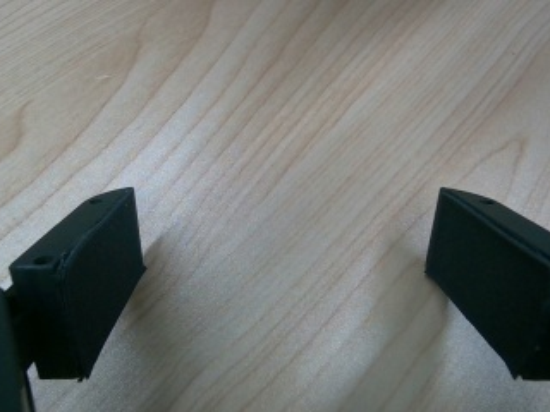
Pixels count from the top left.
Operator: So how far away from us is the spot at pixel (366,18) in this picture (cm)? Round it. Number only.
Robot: 15
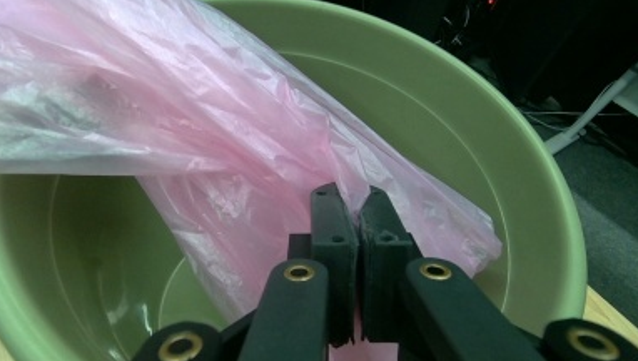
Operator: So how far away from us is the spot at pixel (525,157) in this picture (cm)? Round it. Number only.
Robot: 17
